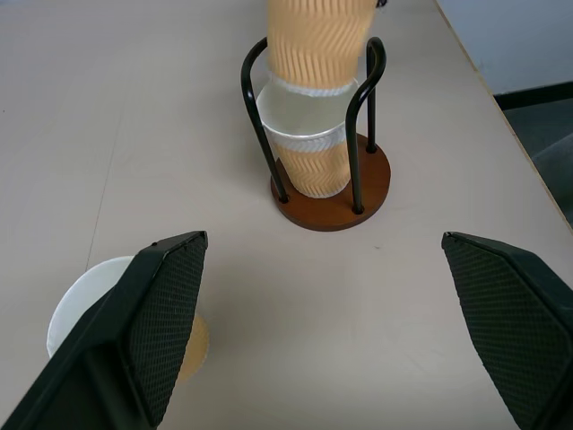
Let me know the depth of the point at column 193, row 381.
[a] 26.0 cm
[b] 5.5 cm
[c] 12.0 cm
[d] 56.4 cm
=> [a] 26.0 cm
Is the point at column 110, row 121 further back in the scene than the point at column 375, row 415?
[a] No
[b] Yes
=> [b] Yes
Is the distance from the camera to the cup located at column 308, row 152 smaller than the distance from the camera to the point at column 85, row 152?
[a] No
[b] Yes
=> [b] Yes
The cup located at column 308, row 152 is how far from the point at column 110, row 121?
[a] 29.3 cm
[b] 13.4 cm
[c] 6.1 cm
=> [a] 29.3 cm
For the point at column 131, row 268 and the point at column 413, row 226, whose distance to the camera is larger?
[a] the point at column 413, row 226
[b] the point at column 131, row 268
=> [a] the point at column 413, row 226
